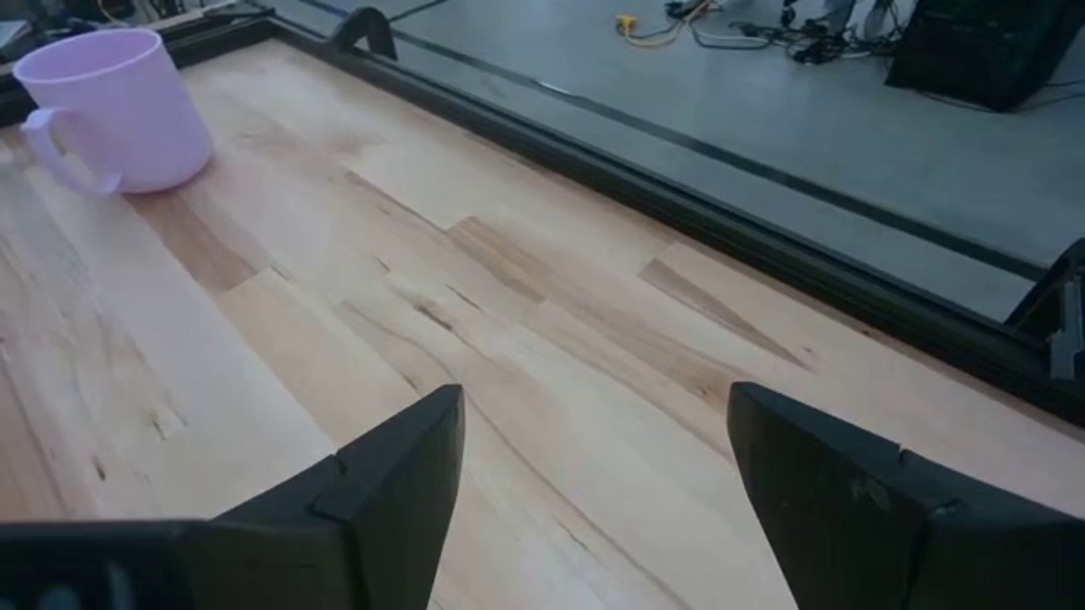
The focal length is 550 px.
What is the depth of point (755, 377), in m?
0.265
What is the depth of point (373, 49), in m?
0.564
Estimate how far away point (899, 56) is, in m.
2.211
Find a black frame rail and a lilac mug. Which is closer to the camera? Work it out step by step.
Black frame rail: pixel (1004, 353), depth ≈ 24.9 cm
Lilac mug: pixel (99, 78), depth ≈ 33.8 cm
Depths: 24.9 < 33.8
Answer: black frame rail
